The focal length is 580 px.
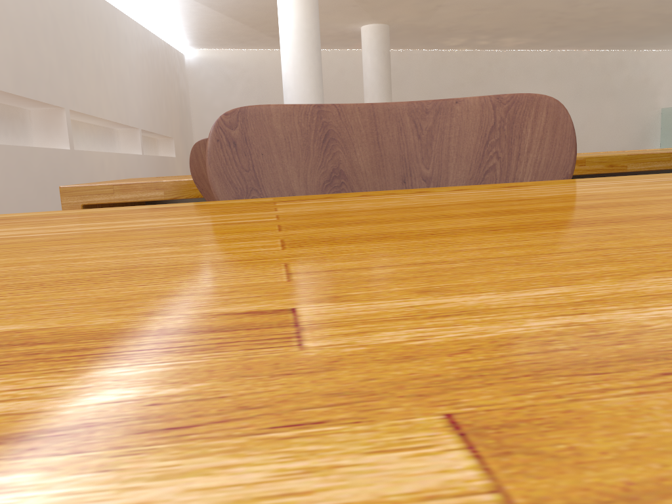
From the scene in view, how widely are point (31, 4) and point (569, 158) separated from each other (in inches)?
140

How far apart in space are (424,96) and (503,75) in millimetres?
1519

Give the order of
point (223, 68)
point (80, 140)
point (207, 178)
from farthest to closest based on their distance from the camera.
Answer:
point (223, 68), point (80, 140), point (207, 178)

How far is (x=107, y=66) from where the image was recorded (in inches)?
189

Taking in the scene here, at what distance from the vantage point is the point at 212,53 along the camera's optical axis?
10026mm

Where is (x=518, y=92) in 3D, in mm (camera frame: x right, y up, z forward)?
(3363, 2951, 10747)

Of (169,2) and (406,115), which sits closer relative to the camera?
(406,115)

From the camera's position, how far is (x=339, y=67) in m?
10.3

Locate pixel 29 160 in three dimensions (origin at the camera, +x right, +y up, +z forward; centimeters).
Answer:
(-163, 49, 310)

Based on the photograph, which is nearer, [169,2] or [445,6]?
[169,2]

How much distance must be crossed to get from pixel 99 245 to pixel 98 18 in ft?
16.9

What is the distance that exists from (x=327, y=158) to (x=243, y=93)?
10.1 meters

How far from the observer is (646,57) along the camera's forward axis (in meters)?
10.9

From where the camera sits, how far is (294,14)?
5883 mm

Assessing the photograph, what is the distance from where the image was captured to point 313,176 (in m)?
0.60

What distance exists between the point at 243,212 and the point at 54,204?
3472 mm

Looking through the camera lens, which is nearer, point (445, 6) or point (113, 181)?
point (113, 181)

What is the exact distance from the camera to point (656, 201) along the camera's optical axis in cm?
26

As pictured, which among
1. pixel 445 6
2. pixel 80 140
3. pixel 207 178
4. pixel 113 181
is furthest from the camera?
pixel 445 6

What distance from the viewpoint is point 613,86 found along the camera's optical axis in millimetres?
10946

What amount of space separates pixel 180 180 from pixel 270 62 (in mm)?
9302

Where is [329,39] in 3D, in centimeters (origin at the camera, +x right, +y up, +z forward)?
(-10, 346, 946)

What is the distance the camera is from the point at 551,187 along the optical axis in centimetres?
39
